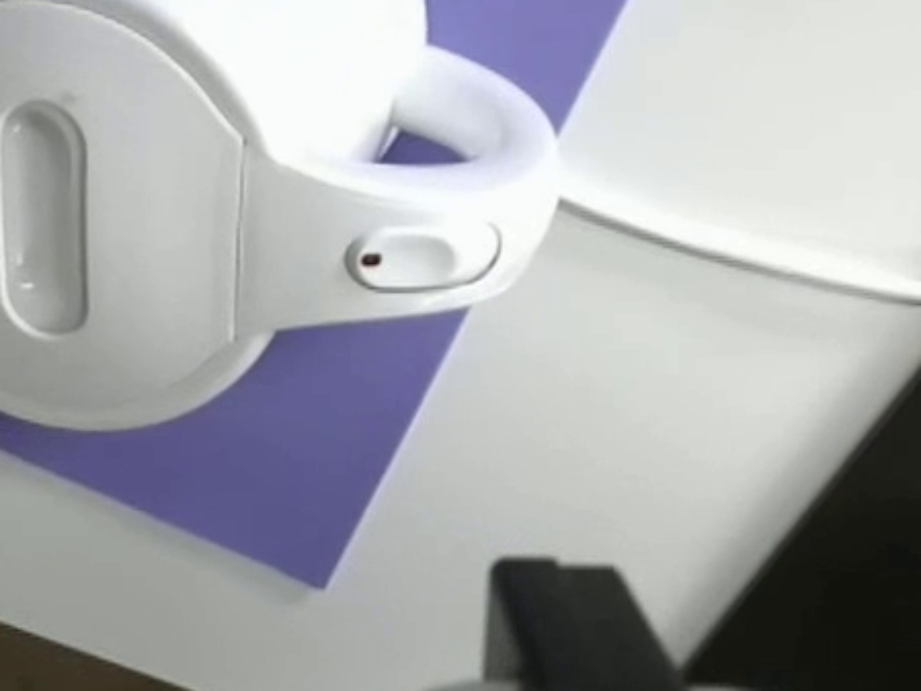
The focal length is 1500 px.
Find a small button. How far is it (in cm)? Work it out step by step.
Position in the image: (425, 257)
Endpoints: (349, 261), (496, 255)
Size in the image = √((496 − 349)² + (261 − 255)²) = 147 px
Actual size ≈ 3.6 cm
Distance = focal length × actual size / size in the image = 1500 × 3.6 / 147 = 36.7 cm
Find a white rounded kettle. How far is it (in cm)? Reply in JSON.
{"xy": [97, 195], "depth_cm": 35.5}
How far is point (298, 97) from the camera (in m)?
0.361
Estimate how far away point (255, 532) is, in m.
0.621
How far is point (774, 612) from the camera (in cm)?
58.3
